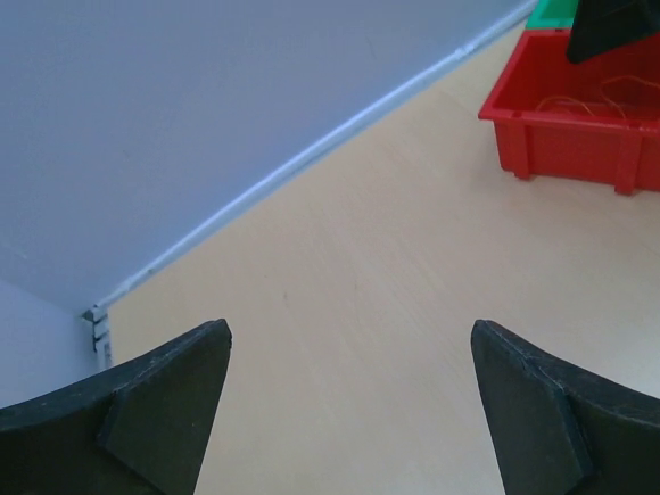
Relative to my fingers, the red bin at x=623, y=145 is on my right.
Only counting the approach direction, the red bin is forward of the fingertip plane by 21.1cm.
